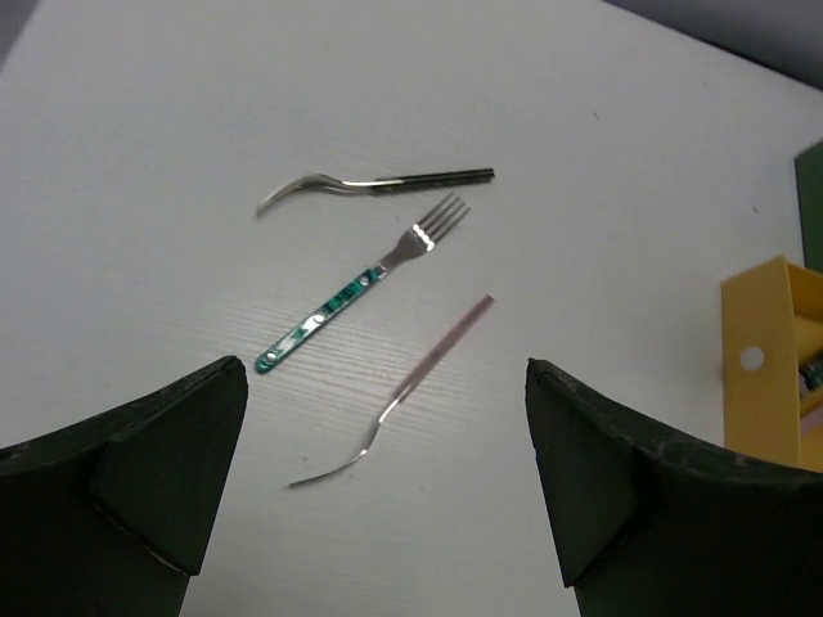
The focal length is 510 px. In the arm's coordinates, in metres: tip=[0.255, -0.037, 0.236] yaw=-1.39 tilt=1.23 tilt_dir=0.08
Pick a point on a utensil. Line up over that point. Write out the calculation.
Utensil: at (441, 219)
Spot straight below the gripper: (304, 439)
Error right in the picture ≈ 0.105 m
Error up in the picture ≈ 0.189 m
Picture right, in the arm's axes = (cos(yaw), sin(yaw)) = (cos(-1.39), sin(-1.39)) = (0.180, -0.984)
Picture up, in the arm's axes = (-sin(yaw), cos(yaw)) = (0.984, 0.180)
Move = error right × picture right + error up × picture up = 0.105 × (0.180, -0.984) + 0.189 × (0.984, 0.180) = (0.205, -0.069) m
Goal = tip + move = (0.255, -0.037) + (0.205, -0.069) = (0.460, -0.106) m
Distance to move = √(0.205² + (-0.069)²) = 0.216 m
Lined up already (within 0.02 m)? 0.216 ≥ 0.02, so no
